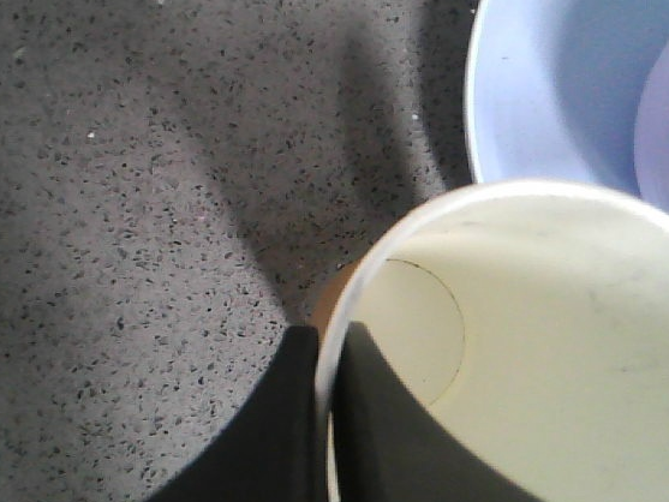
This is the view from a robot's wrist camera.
Out of the spot at pixel (322, 304) and the spot at pixel (539, 294), which is closer in?
The spot at pixel (539, 294)

what is distance of the spot at pixel (324, 52) to the camera
Say it as you would aloud.
Two hundred twenty-three millimetres

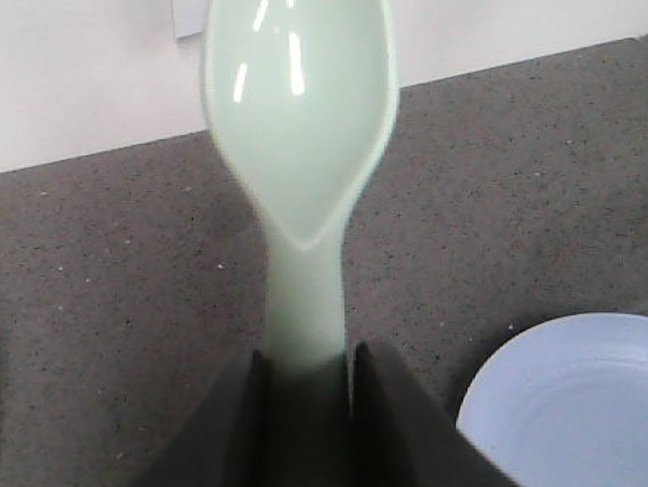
Out of the spot at pixel (393, 191) and the spot at pixel (274, 352), which is closer in?
The spot at pixel (274, 352)

what is distance of the spot at pixel (103, 269) to the camera
Say it as you would aloud.
Five hundred forty-one millimetres

